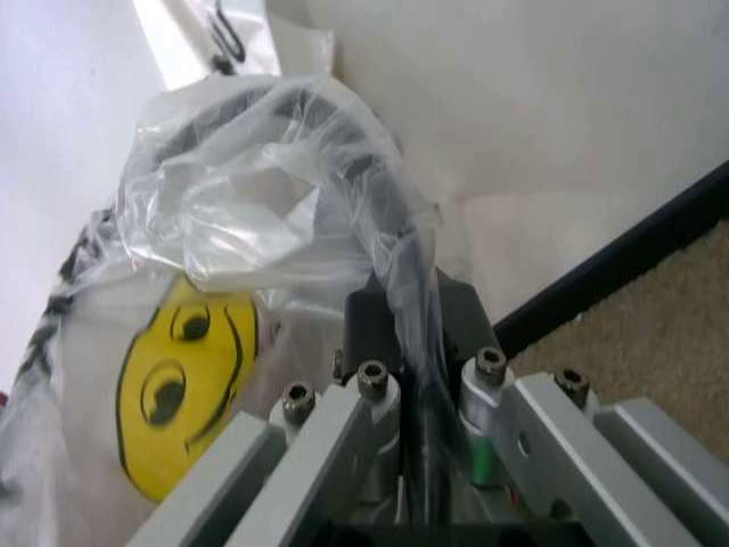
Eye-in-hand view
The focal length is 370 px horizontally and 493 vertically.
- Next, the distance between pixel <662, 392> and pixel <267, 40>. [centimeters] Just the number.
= 43.5
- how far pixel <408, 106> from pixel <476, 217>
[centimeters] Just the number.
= 12.5
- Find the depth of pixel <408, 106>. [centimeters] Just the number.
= 37.5
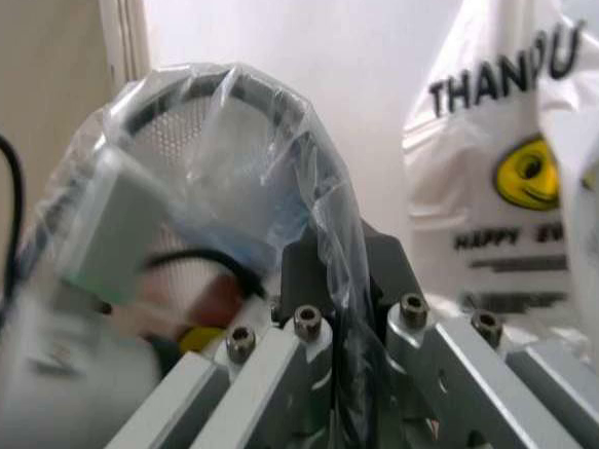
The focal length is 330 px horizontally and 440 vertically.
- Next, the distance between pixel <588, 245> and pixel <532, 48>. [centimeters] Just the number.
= 17.1
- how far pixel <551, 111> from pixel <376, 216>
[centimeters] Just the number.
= 24.8
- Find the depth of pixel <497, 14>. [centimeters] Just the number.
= 36.4
